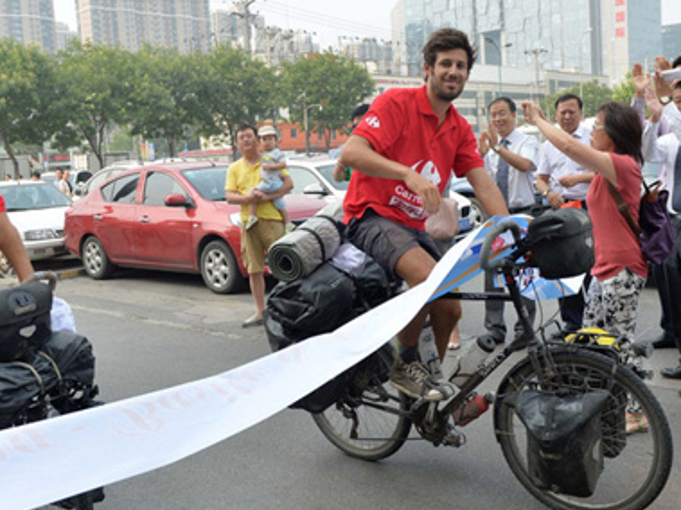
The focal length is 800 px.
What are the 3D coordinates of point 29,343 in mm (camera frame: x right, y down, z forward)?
(-1207, 345, 3131)

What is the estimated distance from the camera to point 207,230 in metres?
9.62

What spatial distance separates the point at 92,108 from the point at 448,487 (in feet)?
124

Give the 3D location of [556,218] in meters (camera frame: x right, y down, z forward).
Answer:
(0.88, -0.15, 3.27)

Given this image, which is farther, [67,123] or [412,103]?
[67,123]

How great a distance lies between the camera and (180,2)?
77.6 m

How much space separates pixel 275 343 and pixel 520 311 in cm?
113

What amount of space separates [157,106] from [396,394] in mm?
40019

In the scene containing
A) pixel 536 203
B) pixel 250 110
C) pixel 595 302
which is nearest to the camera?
pixel 595 302

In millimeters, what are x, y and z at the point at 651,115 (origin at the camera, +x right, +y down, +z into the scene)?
(1833, -822, 4693)

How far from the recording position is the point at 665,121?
184 inches

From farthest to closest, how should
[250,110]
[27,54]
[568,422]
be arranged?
[250,110] > [27,54] > [568,422]

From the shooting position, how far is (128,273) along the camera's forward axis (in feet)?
38.9

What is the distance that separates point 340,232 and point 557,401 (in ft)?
4.23

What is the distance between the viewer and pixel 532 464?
3369 mm

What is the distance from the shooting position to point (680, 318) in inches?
215

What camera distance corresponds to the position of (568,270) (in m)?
3.28

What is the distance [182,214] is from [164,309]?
1518 millimetres

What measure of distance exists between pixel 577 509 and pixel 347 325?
125cm

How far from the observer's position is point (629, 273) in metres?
4.37

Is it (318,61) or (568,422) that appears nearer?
(568,422)

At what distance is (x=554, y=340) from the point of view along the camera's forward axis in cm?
350

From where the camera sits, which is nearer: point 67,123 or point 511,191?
point 511,191
